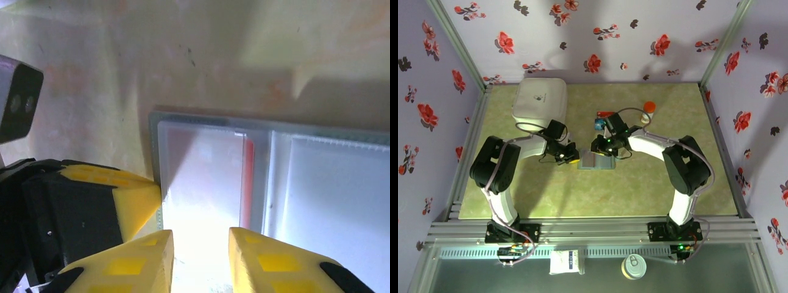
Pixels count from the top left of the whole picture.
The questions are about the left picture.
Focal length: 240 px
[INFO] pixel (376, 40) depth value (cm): 8.5
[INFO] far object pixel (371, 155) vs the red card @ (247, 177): red card @ (247, 177)
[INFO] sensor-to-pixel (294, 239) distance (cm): 11.3
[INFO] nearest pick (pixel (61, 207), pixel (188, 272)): pixel (61, 207)
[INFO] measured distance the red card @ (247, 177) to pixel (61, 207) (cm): 10.0
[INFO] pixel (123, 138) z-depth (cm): 19.0
